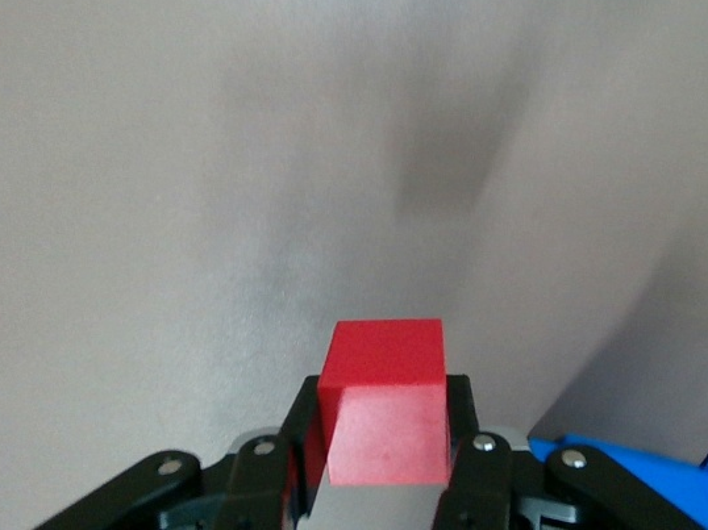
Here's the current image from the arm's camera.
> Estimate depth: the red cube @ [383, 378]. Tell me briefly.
The red cube @ [383, 378] sits about 14.3 centimeters away.
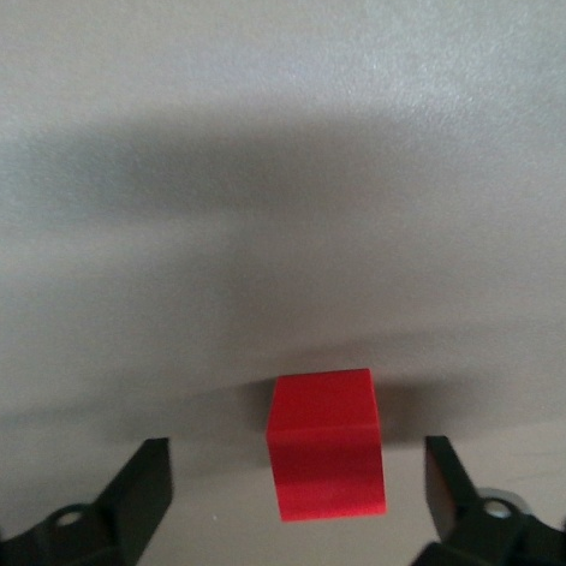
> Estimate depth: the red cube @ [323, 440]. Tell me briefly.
The red cube @ [323, 440] sits about 14.5 centimeters away.
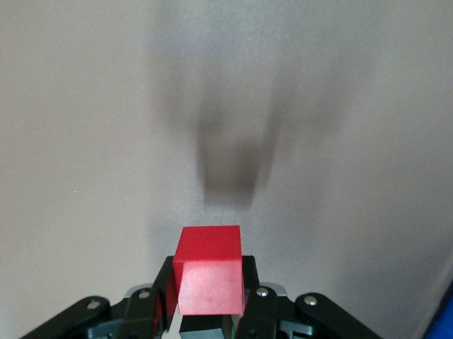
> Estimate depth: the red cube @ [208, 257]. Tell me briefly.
The red cube @ [208, 257] sits about 14.1 centimeters away.
